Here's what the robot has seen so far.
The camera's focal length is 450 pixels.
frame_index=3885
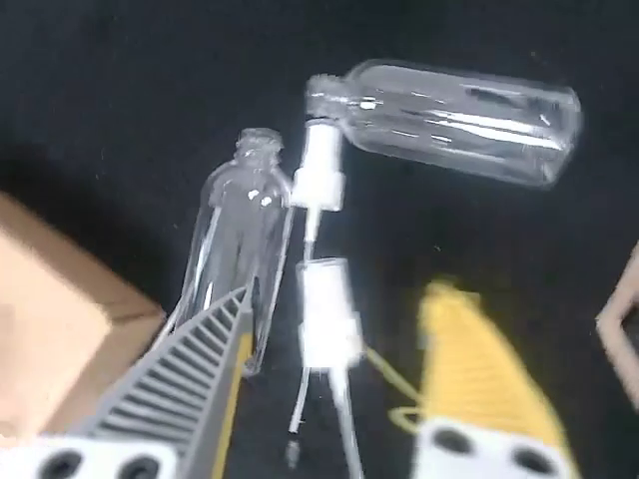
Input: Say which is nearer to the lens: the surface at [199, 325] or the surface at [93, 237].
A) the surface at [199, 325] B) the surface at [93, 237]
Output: A
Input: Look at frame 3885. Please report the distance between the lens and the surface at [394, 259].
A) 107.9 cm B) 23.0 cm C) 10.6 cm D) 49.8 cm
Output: B
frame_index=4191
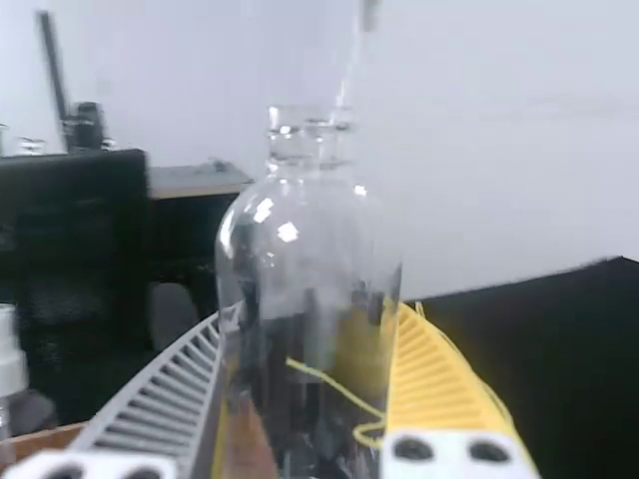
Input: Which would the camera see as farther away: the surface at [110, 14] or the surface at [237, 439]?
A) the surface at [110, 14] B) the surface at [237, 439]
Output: A
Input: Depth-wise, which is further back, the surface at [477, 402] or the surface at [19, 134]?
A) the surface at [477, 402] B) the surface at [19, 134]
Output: B
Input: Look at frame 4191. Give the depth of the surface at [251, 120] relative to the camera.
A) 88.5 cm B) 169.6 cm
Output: B
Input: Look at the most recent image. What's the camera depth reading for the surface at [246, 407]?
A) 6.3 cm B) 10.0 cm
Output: B
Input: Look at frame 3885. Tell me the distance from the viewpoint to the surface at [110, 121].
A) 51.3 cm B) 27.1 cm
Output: B
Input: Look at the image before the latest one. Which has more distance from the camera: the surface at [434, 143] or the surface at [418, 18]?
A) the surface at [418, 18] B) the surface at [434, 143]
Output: A
